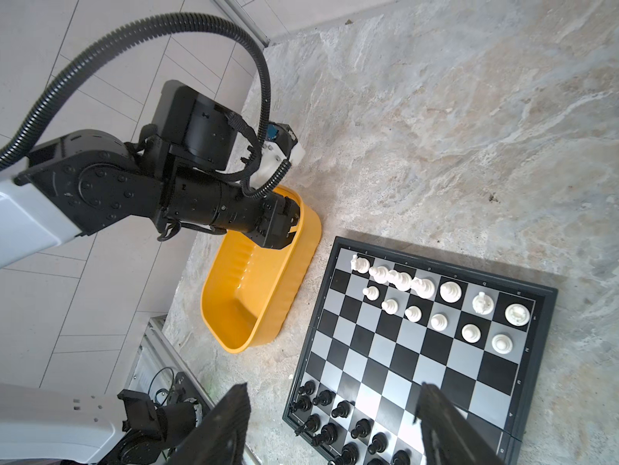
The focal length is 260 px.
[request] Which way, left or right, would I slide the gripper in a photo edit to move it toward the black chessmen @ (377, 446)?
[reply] right
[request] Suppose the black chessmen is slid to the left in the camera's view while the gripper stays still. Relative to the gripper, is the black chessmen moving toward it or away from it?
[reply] toward it
